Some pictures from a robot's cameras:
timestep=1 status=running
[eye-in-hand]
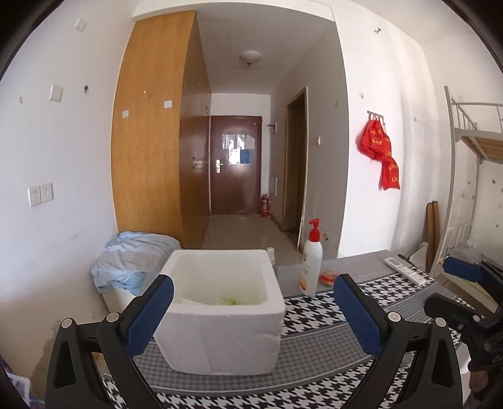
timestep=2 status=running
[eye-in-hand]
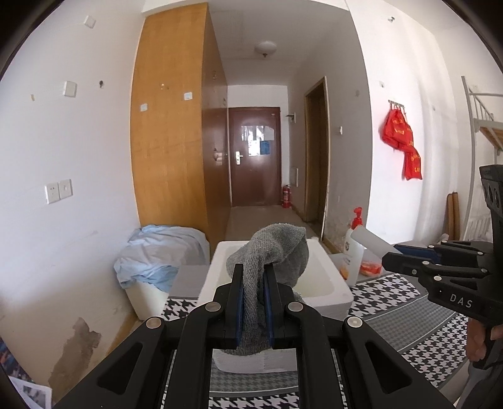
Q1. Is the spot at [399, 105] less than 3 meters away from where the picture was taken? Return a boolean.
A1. true

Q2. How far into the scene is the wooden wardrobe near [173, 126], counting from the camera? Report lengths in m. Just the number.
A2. 1.182

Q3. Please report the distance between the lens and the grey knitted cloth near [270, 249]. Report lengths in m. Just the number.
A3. 0.115

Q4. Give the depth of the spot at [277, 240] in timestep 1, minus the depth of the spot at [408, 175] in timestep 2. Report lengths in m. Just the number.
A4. 1.534

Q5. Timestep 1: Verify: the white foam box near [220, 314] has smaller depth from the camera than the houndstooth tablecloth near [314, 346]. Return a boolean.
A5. true

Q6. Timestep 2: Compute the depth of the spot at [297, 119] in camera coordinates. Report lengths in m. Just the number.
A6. 2.913

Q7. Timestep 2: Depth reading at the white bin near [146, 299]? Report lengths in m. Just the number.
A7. 1.028

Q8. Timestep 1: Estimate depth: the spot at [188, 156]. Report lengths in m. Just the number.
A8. 1.625

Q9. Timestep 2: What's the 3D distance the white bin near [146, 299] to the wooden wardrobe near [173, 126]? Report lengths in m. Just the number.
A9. 1.192

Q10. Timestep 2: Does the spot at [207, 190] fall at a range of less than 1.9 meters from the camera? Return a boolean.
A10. true

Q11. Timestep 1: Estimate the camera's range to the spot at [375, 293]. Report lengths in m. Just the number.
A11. 0.433

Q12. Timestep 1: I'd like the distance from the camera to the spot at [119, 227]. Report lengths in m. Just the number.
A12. 1.314

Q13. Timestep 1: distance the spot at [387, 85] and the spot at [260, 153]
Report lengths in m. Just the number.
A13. 2.813

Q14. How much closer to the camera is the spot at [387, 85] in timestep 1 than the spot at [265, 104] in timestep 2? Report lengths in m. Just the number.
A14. 2.203

